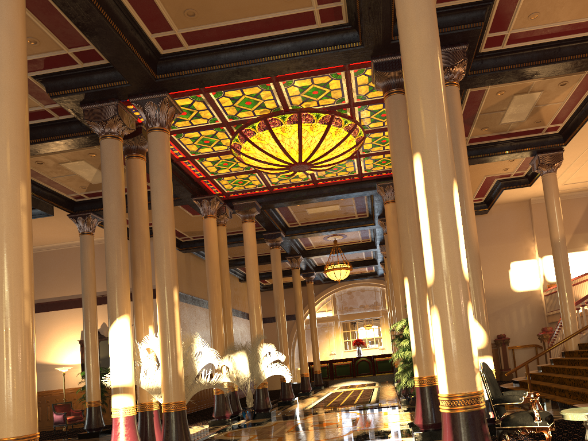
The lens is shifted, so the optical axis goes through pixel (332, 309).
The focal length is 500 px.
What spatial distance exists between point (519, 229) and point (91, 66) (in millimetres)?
14741

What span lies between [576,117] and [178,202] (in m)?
9.88

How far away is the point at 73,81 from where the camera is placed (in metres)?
7.85

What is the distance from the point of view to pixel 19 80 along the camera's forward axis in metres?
4.79

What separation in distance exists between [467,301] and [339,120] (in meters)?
7.03

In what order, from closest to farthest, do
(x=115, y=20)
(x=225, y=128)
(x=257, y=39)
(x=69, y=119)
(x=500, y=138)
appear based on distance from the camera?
(x=115, y=20), (x=257, y=39), (x=69, y=119), (x=225, y=128), (x=500, y=138)

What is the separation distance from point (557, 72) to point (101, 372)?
15308mm

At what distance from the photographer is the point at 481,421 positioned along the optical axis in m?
3.97

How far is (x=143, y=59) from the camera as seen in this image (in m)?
7.31

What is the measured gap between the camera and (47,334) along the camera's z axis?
17.0 meters

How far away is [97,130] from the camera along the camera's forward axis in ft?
27.3

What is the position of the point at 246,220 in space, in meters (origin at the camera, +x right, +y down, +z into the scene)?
(-2.44, -2.46, 13.74)

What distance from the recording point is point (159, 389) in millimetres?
8401

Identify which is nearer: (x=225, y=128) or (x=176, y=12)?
(x=176, y=12)

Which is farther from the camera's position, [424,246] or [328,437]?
[328,437]

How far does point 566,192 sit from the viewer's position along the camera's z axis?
57.7 feet

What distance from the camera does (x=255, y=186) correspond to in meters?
13.5

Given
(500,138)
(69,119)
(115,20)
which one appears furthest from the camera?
(500,138)

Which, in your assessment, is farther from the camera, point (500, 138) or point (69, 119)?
point (500, 138)

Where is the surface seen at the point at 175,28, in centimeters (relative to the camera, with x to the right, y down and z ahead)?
(-229, -397, 706)

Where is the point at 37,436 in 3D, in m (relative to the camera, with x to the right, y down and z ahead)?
(-2.67, 1.15, 4.53)

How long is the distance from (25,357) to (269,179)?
372 inches

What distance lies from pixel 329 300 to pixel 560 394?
20.9m
